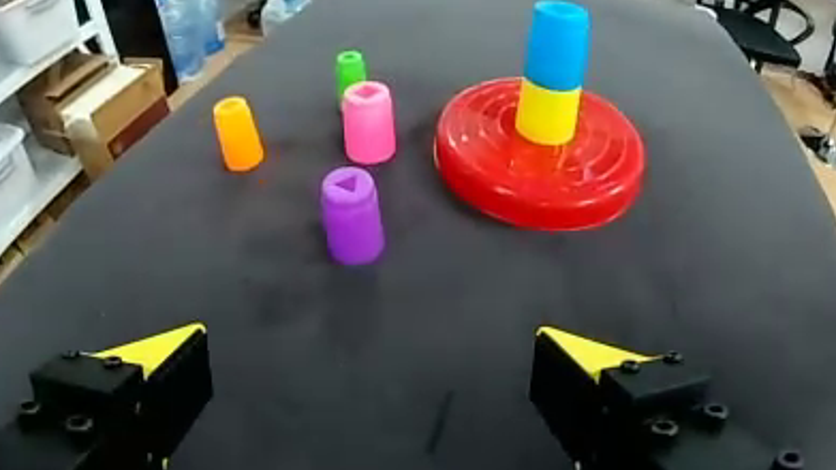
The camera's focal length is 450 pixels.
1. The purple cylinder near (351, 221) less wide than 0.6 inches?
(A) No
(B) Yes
A
